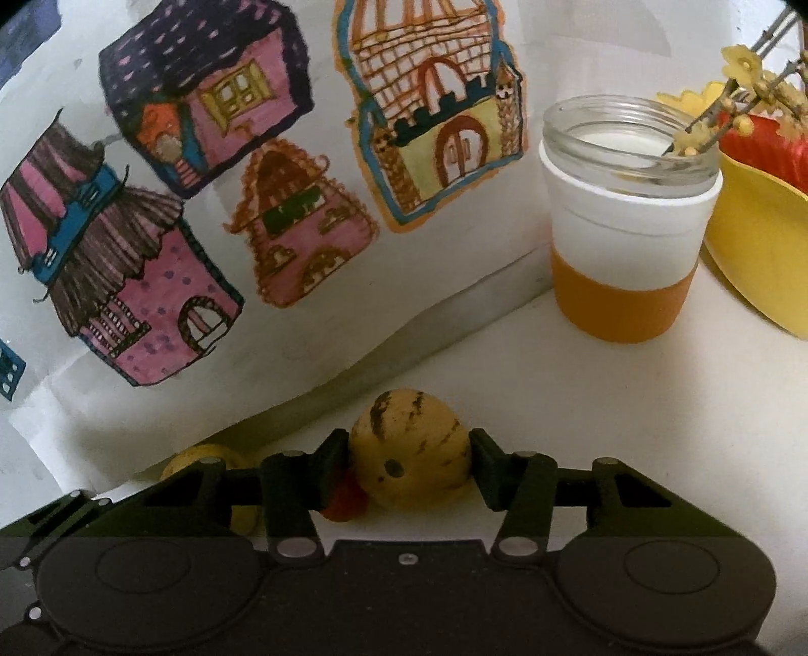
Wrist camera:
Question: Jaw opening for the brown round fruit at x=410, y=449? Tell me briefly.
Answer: The true width of the brown round fruit at x=410, y=449 is 3.9 cm.

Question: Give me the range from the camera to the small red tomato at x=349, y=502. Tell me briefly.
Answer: The distance from the camera to the small red tomato at x=349, y=502 is 15.4 cm.

